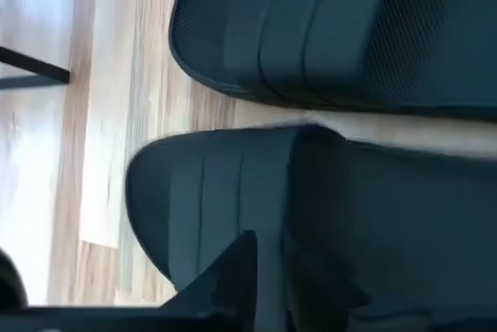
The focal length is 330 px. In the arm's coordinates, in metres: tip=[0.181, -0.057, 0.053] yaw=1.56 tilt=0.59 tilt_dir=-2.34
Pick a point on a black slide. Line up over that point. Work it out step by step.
Black slide: at (456, 57)
Where the gripper would land: (322, 228)
Offset right in the image ≈ 0.059 m
Offset up in the image ≈ 0.067 m
Image right, in the arm's axes = (cos(yaw), sin(yaw)) = (cos(1.56), sin(1.56)) = (0.011, 1.000)
Image up, in the arm's axes = (-sin(yaw), cos(yaw)) = (-1.000, 0.011)
Move = offset right · image right + offset up · image up = 0.059 · (0.011, 1.000) + 0.067 · (-1.000, 0.011) = (-0.066, 0.060) m
Target = tip + move = (0.181, -0.057) + (-0.066, 0.060) = (0.115, 0.003) m
Distance to move = √((-0.066)² + 0.060²) = 0.089 m
Lined up to begin with (within 0.02 m)? 0.089 ≥ 0.02, so no
